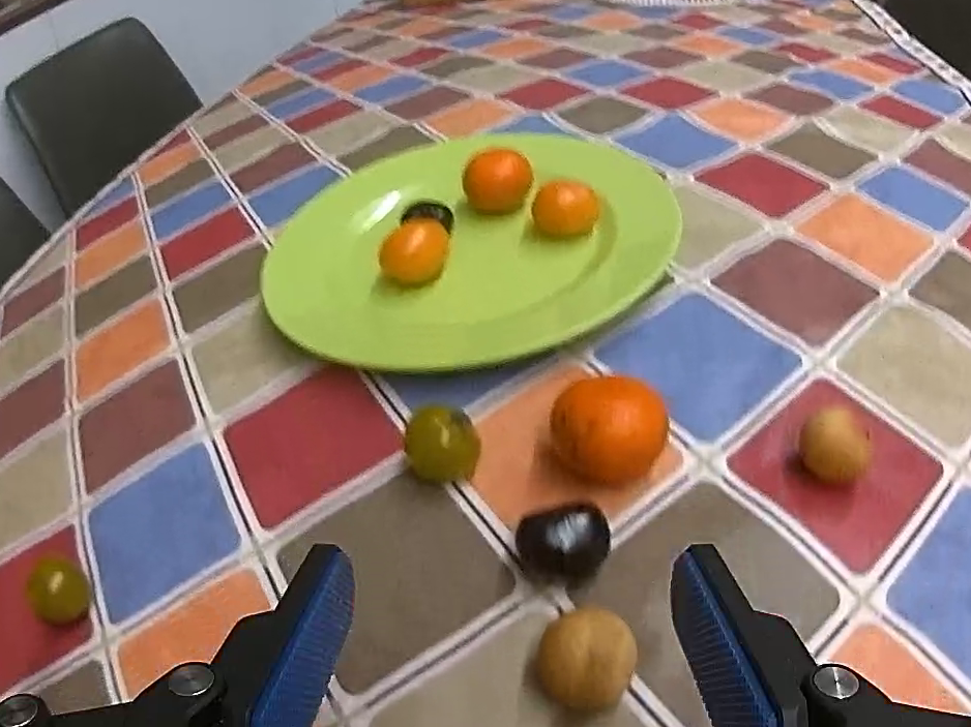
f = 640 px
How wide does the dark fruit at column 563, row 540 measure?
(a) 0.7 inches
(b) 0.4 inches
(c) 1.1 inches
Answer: (c) 1.1 inches
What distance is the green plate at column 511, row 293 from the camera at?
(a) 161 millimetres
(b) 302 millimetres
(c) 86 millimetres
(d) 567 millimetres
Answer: (b) 302 millimetres
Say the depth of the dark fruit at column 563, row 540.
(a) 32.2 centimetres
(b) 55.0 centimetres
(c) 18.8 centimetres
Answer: (c) 18.8 centimetres
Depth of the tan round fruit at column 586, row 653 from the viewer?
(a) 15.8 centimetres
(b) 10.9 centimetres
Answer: (a) 15.8 centimetres
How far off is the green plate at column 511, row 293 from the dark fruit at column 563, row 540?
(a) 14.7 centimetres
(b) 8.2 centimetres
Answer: (a) 14.7 centimetres
